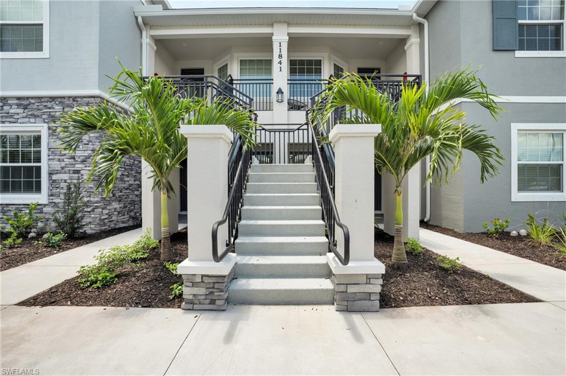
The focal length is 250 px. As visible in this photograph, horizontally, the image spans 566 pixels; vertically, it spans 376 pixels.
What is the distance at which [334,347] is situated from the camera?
2.16m

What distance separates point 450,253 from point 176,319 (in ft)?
14.9

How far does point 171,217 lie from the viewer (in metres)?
5.50

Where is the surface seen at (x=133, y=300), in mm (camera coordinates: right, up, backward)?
(-1699, -1282, -2889)

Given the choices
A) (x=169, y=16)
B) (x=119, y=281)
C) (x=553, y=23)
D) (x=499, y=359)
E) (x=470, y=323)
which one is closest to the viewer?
(x=499, y=359)

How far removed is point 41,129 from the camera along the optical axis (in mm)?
6160

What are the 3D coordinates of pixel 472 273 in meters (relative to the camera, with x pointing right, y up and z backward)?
(2.62, -1.18, -3.51)

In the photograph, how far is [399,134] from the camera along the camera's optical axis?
344 centimetres

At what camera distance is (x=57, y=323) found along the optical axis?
2.48m

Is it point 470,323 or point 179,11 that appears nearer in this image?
point 470,323

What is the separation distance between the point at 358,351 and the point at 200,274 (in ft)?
5.54

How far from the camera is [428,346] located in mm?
2162

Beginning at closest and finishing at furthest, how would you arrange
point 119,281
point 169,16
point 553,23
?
point 119,281, point 553,23, point 169,16

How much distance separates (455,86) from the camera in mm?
3273

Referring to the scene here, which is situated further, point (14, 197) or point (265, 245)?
point (14, 197)

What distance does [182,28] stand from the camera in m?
8.15

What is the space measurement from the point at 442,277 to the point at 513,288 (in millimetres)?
818

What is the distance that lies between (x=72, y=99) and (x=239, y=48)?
17.7ft

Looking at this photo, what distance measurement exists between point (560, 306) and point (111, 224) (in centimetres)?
843

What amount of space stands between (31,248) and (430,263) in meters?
7.31

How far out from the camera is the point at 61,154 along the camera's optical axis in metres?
6.15

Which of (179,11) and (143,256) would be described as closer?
(143,256)

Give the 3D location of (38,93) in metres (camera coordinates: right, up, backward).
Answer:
(-5.87, 2.29, -6.12)
